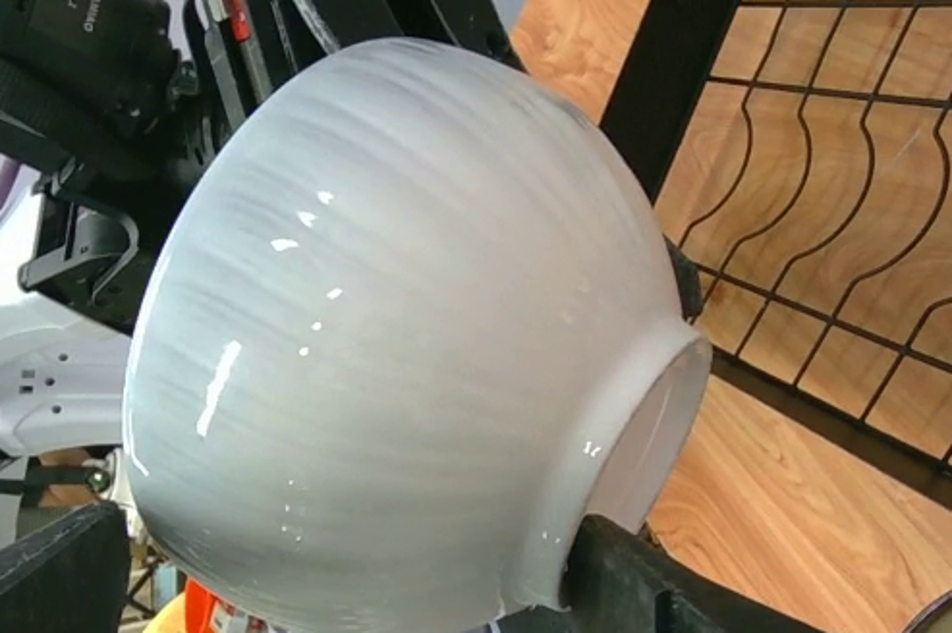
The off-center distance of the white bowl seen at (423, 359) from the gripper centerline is 0.5 in to the right.
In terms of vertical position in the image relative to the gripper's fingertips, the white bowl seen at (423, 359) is further up.
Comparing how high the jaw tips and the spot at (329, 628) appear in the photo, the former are higher.
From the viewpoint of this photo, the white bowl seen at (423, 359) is 4.6 in away.
